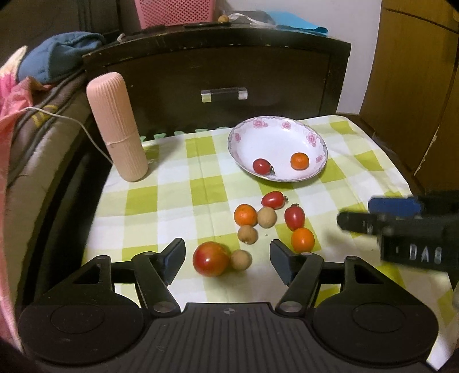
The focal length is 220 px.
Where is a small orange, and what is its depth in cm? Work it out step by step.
Position in the image: (299, 160)
Edges: (299, 152), (299, 170)
Apparent size = 170 − 152 = 18 px
Real size ≈ 3.1 cm
Distance = focal length × real size ÷ apparent size = 220 × 3.1 ÷ 18 = 37.9 cm
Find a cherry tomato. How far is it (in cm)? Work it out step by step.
Position in the image: (262, 166)
Edges: (252, 166), (272, 166)
Apparent size = 272 − 252 = 20 px
Real size ≈ 3.4 cm
Distance = focal length × real size ÷ apparent size = 220 × 3.4 ÷ 20 = 37.4 cm
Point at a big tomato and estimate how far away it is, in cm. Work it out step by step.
Position in the image: (211, 258)
Edges: (192, 258), (229, 259)
Apparent size = √((229 − 192)² + (259 − 258)²) = 37 px
Real size ≈ 4.4 cm
Distance = focal length × real size ÷ apparent size = 220 × 4.4 ÷ 37 = 26.2 cm
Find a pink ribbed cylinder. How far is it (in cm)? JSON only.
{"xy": [117, 126], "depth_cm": 27.1}
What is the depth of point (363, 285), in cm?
6.5
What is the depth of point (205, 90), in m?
0.39
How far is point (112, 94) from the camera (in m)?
0.23
